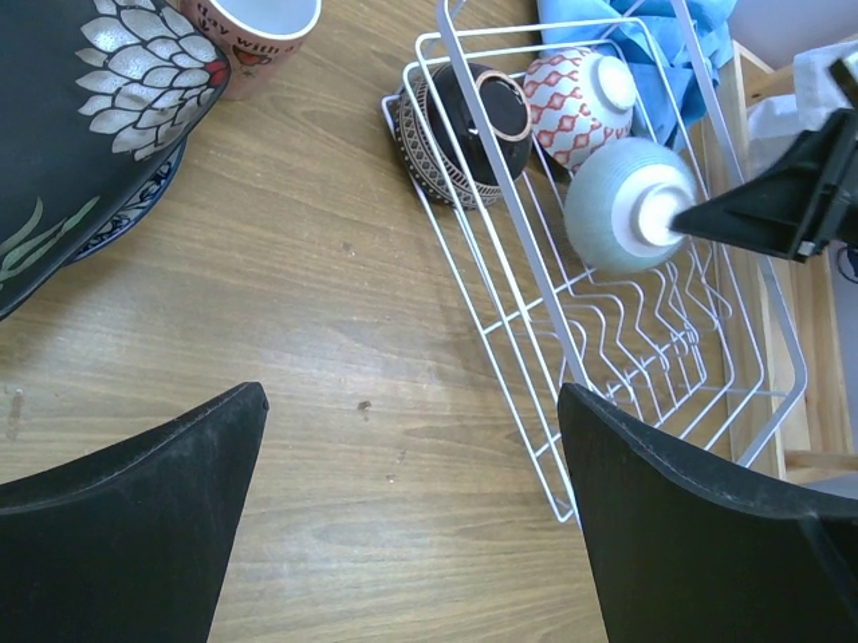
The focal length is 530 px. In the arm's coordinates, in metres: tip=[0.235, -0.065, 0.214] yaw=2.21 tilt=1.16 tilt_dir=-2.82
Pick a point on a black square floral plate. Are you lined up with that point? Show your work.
Black square floral plate: pixel (111, 79)
Spot straight below the gripper: (229, 411)
Offset right in the picture ≈ -0.079 m
Offset up in the picture ≈ 0.157 m
Picture right, in the arm's axes = (cos(yaw), sin(yaw)) = (cos(2.21), sin(2.21)) = (-0.597, 0.803)
Picture up, in the arm's axes = (-sin(yaw), cos(yaw)) = (-0.803, -0.597)
Move = offset right × picture right + offset up × picture up = -0.079 × (-0.597, 0.803) + 0.157 × (-0.803, -0.597) = (-0.079, -0.157) m
Target = tip + move = (0.235, -0.065) + (-0.079, -0.157) = (0.156, -0.222) m
Length of the move = √((-0.079)² + (-0.157)²) = 0.176 m
Lined up (within 0.02 m)? 0.176 ≥ 0.02, so no
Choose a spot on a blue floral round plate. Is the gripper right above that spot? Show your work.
Blue floral round plate: pixel (150, 193)
Spot straight below the gripper: (229, 411)
Offset right in the picture ≈ -0.057 m
Offset up in the picture ≈ 0.102 m
Picture right, in the arm's axes = (cos(yaw), sin(yaw)) = (cos(2.21), sin(2.21)) = (-0.597, 0.803)
Picture up, in the arm's axes = (-sin(yaw), cos(yaw)) = (-0.803, -0.597)
Move = offset right × picture right + offset up × picture up = -0.057 × (-0.597, 0.803) + 0.102 × (-0.803, -0.597) = (-0.048, -0.107) m
Target = tip + move = (0.235, -0.065) + (-0.048, -0.107) = (0.187, -0.172) m
Length of the move = √((-0.048)² + (-0.107)²) = 0.117 m
Lined up (within 0.02 m)? 0.117 ≥ 0.02, so no
